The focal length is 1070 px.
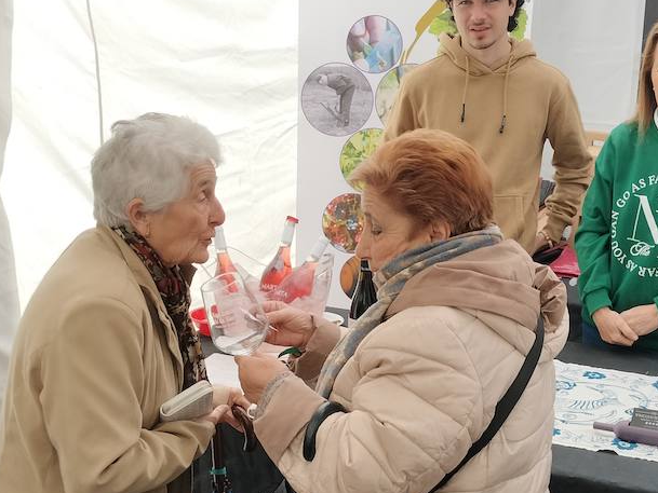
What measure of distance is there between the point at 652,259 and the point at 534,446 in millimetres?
1320

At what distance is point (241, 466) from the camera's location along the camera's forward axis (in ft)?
8.16

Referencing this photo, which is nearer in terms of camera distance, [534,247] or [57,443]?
[57,443]

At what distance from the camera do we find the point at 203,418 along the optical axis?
1.95m

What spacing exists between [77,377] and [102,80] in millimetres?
2509

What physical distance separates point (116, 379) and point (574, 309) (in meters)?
2.36

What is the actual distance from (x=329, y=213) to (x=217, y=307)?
116 inches

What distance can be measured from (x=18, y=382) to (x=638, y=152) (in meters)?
1.78

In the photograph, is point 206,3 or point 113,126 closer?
point 113,126

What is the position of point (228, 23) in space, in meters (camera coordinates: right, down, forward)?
(-0.44, -0.98, 4.83)

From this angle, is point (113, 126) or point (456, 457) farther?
point (113, 126)

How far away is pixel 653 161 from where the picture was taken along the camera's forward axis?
284 cm

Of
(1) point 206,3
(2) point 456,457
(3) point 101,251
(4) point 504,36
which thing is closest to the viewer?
(2) point 456,457

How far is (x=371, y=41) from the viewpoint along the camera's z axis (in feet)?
15.7

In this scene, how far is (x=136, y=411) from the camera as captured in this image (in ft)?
5.99

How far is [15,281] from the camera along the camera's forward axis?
3528 millimetres

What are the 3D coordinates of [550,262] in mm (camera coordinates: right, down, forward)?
(798, 59, 3808)

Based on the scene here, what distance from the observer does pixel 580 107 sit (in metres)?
5.14

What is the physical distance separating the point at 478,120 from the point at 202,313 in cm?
141

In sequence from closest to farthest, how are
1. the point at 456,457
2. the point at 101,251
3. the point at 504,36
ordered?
1. the point at 456,457
2. the point at 101,251
3. the point at 504,36

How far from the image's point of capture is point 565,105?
351 centimetres

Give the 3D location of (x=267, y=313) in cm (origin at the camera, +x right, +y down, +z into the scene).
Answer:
(-12, 13, 209)

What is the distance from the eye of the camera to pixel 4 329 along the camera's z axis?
348 cm
